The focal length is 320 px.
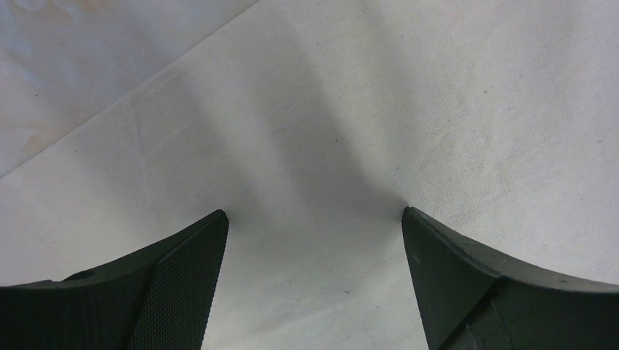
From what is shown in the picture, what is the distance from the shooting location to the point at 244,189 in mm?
146

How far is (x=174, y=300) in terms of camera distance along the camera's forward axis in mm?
91

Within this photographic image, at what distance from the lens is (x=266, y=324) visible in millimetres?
178

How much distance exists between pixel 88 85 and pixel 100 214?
6.1 cm

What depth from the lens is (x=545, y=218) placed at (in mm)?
149

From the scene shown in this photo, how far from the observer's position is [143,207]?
15.0 centimetres

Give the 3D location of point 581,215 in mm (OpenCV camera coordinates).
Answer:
(127, 19, 149)

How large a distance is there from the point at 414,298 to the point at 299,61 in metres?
0.134

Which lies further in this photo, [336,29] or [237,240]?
[237,240]

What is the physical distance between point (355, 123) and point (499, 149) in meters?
0.064

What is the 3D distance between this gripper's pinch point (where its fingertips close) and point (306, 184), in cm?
1.6

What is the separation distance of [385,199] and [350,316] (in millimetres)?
75

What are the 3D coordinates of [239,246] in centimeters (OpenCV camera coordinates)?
(-3.8, 3.6, 15.8)

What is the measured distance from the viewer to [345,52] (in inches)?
4.83

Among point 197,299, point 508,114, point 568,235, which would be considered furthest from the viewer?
point 568,235

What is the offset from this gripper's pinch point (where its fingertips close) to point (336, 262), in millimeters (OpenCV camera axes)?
(11, 26, 11)

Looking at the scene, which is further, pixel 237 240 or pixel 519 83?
pixel 237 240

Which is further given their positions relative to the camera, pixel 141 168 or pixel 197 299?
pixel 141 168

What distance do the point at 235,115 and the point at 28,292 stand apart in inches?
3.84

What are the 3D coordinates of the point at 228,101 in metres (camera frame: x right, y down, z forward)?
(-0.036, -0.030, 0.131)

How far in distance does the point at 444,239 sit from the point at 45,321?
99 mm

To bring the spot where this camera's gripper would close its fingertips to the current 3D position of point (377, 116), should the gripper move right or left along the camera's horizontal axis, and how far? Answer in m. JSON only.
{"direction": "right", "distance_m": 0.026}

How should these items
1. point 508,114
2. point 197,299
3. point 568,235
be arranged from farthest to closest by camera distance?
point 568,235 → point 508,114 → point 197,299

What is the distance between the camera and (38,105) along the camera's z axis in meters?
0.133

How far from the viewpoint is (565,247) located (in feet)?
0.511

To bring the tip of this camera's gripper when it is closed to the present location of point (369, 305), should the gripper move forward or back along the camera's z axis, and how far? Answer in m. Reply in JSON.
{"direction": "forward", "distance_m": 0.022}

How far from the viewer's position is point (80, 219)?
0.503 ft
